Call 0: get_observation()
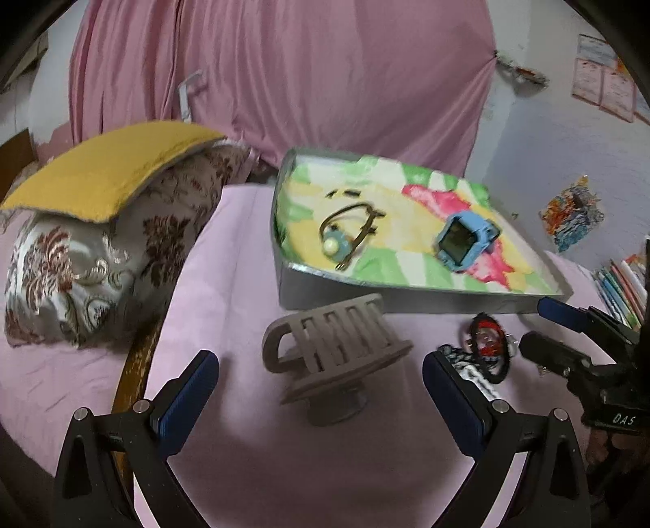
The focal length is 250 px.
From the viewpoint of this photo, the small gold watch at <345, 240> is 18 cm away.
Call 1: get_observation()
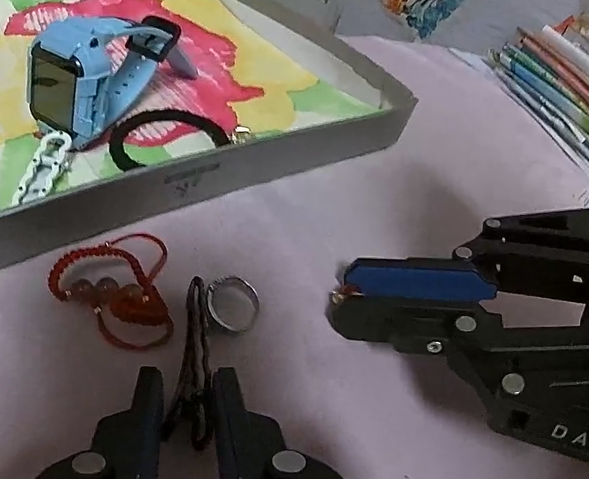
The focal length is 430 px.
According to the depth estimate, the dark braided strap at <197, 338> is 13 cm from the camera.
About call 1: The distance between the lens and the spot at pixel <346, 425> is 13 cm.
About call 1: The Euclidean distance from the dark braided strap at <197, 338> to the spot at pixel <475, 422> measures 12 cm.
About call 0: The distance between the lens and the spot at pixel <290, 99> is 96 cm.
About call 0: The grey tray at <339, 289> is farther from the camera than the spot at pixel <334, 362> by 5 cm.
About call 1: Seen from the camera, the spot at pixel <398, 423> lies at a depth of 14 cm.
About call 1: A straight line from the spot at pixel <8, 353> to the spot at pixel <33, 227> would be 4 cm long.
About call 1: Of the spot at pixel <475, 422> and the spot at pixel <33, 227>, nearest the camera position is the spot at pixel <33, 227>.
